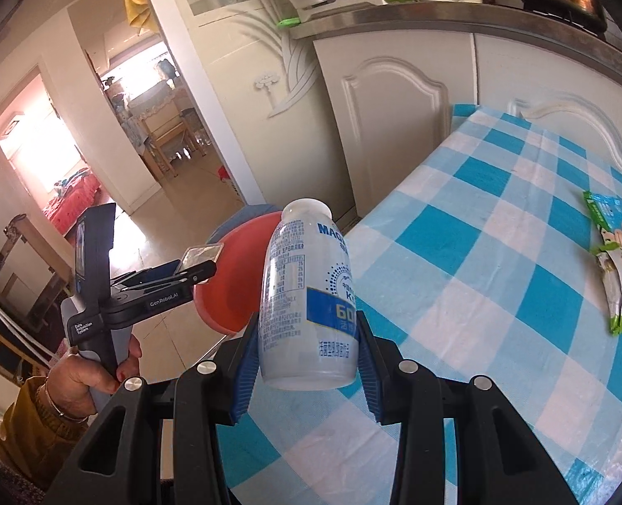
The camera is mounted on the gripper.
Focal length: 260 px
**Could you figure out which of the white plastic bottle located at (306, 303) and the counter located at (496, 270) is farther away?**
counter

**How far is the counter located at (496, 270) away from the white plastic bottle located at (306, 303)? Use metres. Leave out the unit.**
0.153

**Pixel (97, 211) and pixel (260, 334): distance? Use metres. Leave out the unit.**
0.171

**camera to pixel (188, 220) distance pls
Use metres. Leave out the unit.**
1.556

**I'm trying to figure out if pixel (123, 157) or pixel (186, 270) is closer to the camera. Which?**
pixel (186, 270)

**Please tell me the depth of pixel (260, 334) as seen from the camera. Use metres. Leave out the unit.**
0.099

